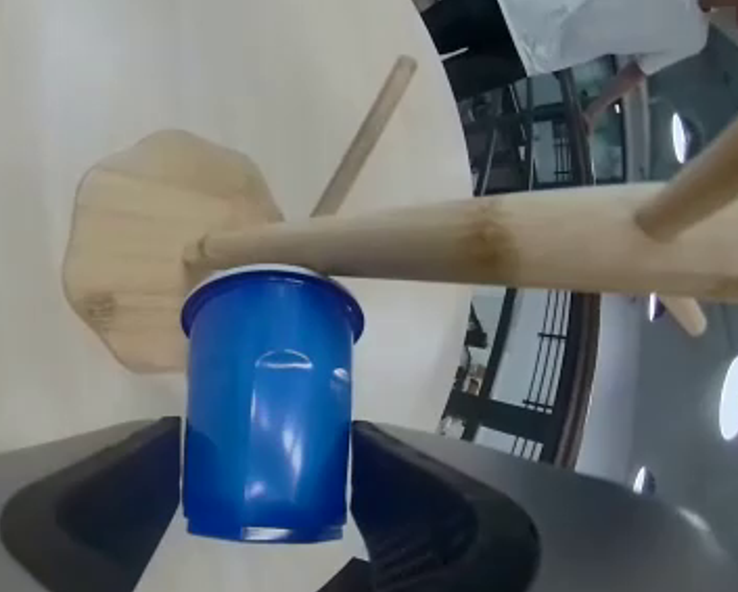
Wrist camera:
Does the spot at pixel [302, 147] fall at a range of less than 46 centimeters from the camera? yes
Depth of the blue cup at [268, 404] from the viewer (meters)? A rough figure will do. 0.08 meters, roughly.
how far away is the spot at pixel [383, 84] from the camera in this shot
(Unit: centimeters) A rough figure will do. I'd estimate 35 centimeters.
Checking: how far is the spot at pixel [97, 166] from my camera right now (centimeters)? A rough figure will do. Roughly 12 centimeters.
